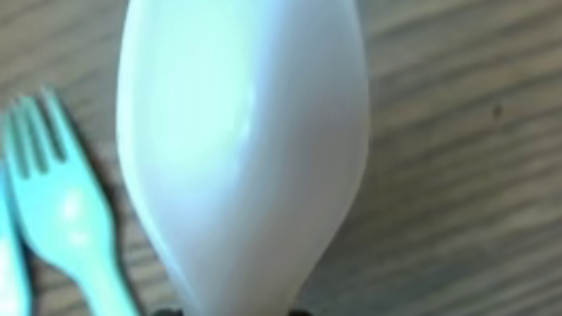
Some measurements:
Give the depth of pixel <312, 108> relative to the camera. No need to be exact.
107 millimetres

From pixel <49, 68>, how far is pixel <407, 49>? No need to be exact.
108 millimetres

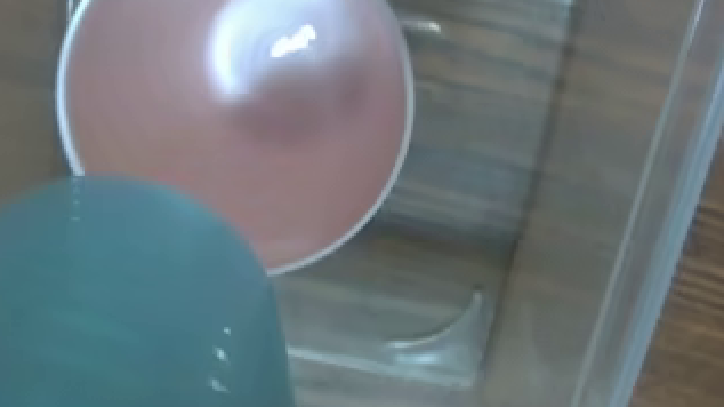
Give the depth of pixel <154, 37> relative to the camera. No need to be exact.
156 millimetres

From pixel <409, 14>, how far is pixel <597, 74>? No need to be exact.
59 millimetres

